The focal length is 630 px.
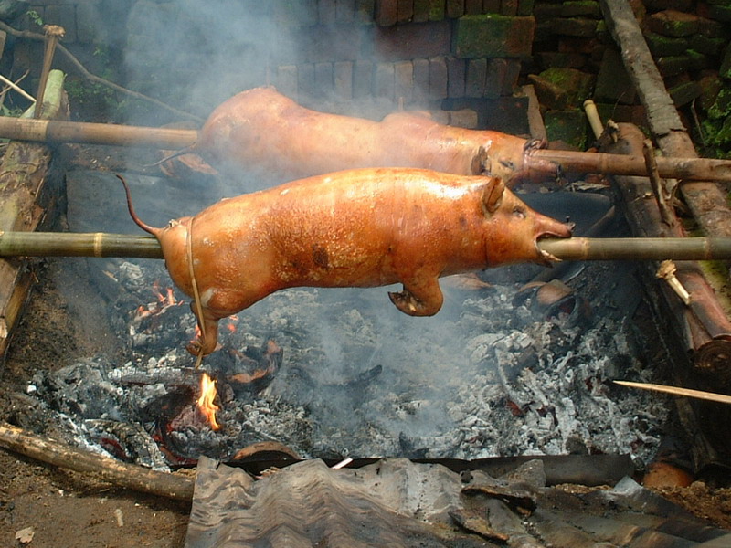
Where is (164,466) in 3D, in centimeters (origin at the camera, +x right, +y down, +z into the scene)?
(-133, 127, 413)

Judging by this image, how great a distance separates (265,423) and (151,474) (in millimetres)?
1317

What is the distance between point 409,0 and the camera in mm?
6113

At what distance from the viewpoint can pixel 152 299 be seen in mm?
5598

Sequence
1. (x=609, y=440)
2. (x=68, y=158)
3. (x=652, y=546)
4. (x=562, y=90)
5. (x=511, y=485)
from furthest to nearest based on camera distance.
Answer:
(x=562, y=90), (x=68, y=158), (x=609, y=440), (x=511, y=485), (x=652, y=546)

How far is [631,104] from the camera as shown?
7.64 m

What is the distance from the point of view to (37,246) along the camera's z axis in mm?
3865

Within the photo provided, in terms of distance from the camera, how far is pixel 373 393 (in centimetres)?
498

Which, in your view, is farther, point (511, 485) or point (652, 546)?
point (511, 485)

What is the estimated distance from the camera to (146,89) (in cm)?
723

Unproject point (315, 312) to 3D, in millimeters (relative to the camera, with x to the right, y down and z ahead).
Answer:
(-452, 352, 5672)

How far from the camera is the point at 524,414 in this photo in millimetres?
4742

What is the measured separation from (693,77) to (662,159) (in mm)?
3837

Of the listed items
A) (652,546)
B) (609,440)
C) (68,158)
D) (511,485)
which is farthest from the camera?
(68,158)

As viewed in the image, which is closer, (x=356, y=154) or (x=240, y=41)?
(x=356, y=154)

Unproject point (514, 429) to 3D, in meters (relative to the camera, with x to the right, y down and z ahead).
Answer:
(1.10, 1.15, 4.62)

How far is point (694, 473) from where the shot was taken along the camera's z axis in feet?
13.6

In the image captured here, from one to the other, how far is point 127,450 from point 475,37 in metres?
4.95

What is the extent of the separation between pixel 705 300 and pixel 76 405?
4.33 metres

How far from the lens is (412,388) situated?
197 inches

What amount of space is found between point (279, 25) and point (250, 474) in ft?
15.0

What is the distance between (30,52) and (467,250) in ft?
20.8

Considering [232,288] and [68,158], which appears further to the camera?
[68,158]
